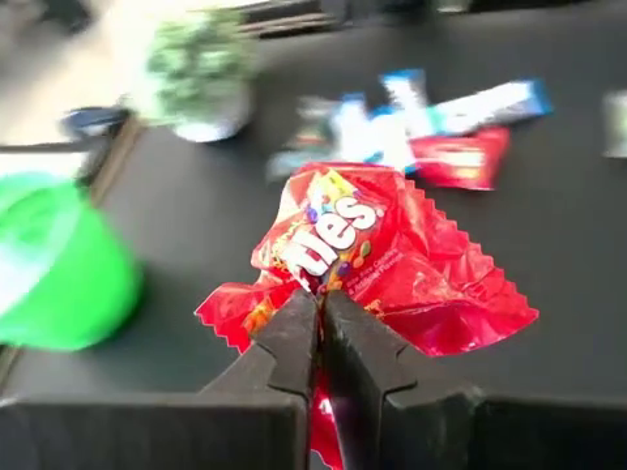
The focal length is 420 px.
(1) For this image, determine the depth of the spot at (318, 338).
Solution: 8.7 cm
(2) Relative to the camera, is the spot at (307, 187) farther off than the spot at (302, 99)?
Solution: No
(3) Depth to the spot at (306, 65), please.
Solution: 52.8 cm
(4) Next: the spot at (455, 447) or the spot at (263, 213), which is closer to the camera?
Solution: The spot at (455, 447)
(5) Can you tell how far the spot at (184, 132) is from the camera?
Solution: 47.9 cm
